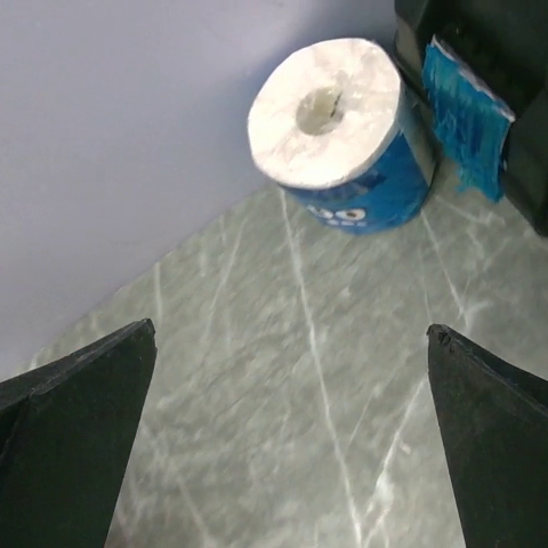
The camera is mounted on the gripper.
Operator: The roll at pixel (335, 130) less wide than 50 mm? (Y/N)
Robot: N.
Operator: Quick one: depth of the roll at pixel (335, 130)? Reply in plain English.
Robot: Around 313 mm.
